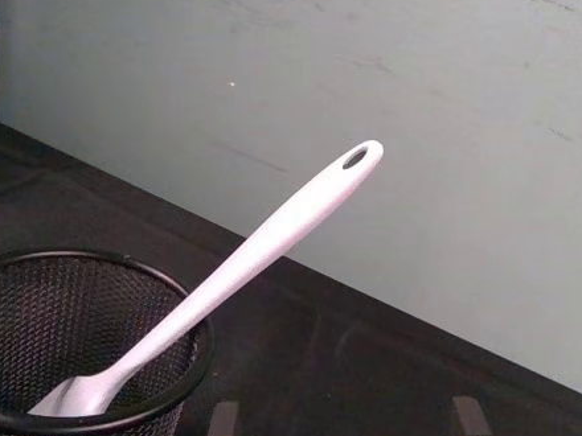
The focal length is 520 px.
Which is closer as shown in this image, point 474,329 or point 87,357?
point 87,357

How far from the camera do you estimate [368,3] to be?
641 millimetres

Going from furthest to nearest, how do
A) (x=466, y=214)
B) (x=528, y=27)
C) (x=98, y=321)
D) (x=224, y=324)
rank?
1. (x=466, y=214)
2. (x=528, y=27)
3. (x=224, y=324)
4. (x=98, y=321)

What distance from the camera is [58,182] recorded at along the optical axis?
17.02 inches

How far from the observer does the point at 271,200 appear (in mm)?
783

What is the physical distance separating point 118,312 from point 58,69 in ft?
2.396

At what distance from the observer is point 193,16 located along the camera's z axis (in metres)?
0.723

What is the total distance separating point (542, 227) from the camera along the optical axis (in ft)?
2.187

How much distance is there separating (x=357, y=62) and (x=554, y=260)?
0.369 metres

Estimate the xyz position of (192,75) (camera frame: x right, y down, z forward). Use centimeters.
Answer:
(-14.1, -20.4, 75.5)

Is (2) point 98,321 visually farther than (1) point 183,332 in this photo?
Yes

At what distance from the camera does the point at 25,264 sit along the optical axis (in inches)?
7.61

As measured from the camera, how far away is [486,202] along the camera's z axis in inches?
26.77

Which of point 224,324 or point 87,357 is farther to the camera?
point 224,324

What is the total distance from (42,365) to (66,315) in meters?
0.026

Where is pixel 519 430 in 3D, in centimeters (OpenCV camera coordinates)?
(16.2, 15.1, 36.0)

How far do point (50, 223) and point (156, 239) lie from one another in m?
0.076

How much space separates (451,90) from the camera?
64.4 cm

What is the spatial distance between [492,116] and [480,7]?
13.0 cm

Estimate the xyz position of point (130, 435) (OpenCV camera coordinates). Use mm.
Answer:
(-48, 65, 157)

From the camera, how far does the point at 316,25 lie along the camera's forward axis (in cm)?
67.2

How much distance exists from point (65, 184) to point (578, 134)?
56.6 cm

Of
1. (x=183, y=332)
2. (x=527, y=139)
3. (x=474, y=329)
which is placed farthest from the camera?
(x=474, y=329)
